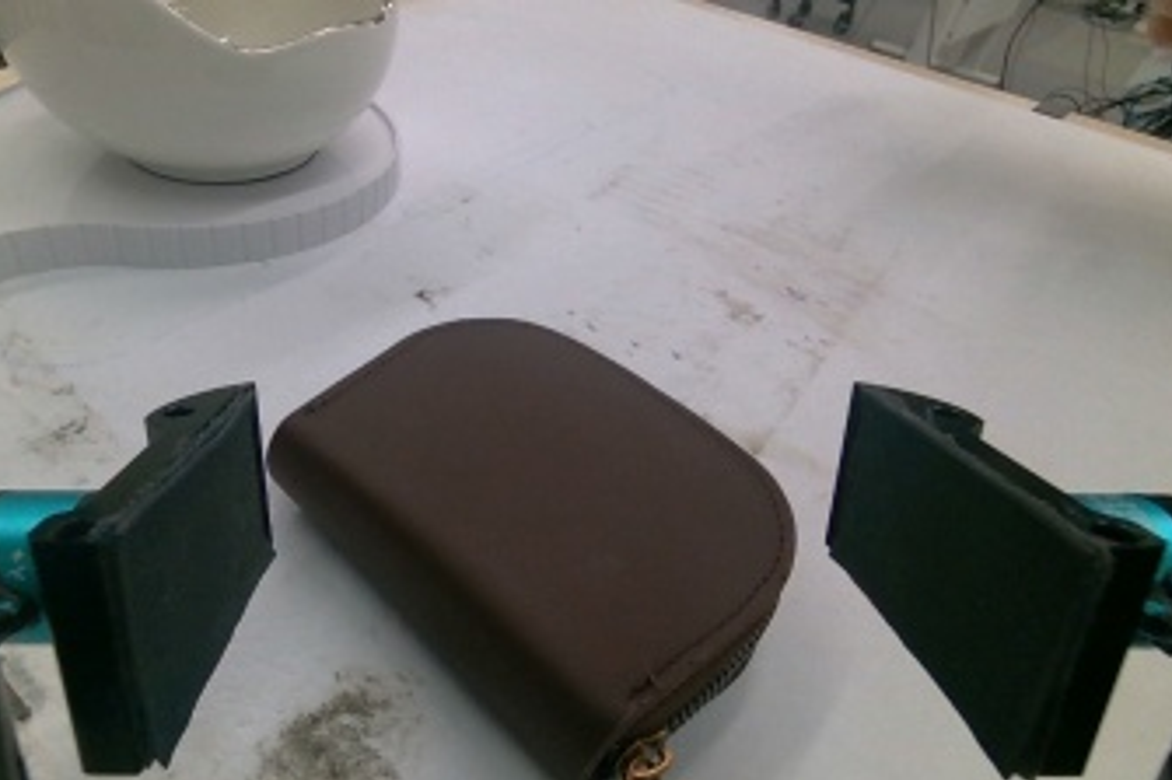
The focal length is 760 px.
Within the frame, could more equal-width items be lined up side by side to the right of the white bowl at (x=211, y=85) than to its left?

yes

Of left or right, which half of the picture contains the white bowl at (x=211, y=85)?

left

